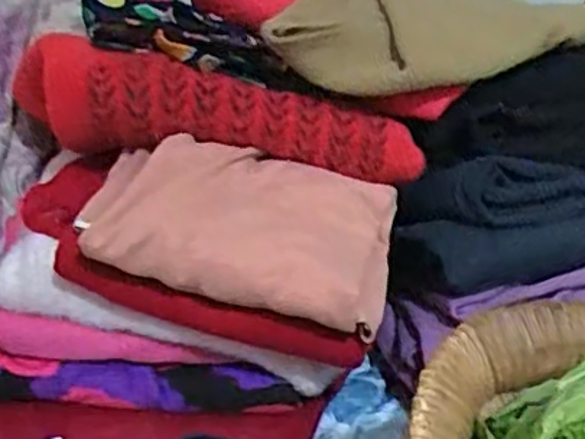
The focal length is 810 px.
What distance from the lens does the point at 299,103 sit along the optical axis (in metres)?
0.68

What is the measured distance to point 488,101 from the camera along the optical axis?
2.241 feet

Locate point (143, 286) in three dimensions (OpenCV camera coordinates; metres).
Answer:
(-0.114, 0.051, 0.620)

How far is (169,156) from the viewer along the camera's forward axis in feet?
2.21

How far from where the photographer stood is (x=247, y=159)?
0.68 m

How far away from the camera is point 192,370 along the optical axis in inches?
27.50

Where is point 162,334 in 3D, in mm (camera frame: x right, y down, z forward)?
(-107, 94, 665)

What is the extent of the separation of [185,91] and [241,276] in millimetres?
163

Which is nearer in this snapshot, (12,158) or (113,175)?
(113,175)

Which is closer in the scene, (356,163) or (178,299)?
(178,299)

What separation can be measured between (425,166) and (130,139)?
251 millimetres

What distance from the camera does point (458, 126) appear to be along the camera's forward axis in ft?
2.24

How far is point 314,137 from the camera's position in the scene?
672mm

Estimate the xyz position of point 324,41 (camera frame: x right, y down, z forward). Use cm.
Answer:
(2.5, -14.2, 64.5)

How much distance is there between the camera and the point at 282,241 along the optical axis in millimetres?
623

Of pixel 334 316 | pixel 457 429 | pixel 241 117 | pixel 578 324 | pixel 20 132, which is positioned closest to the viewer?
pixel 457 429

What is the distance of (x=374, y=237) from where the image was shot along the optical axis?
2.136 feet

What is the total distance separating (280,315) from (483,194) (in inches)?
8.21

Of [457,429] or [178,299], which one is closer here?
[457,429]

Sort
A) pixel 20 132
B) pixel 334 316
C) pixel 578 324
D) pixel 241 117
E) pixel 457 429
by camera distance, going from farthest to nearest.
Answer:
pixel 20 132
pixel 241 117
pixel 334 316
pixel 578 324
pixel 457 429

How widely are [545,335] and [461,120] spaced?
0.928ft

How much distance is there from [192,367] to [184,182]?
16.0 cm

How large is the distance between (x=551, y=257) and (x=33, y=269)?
425 millimetres
